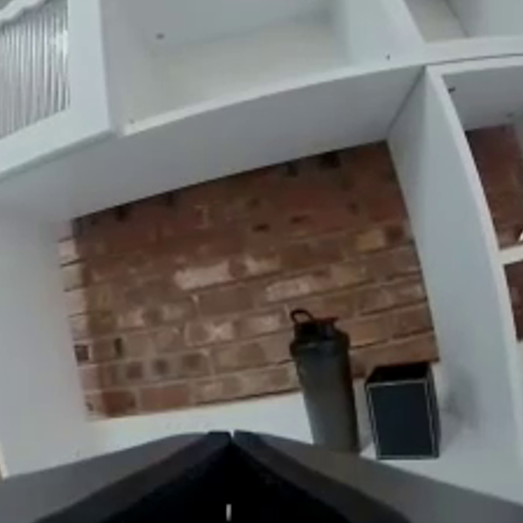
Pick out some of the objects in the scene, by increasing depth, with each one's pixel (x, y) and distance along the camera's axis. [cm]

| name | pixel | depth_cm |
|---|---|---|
| black box | [405, 421] | 41.5 |
| dark shaker bottle | [321, 353] | 47.4 |

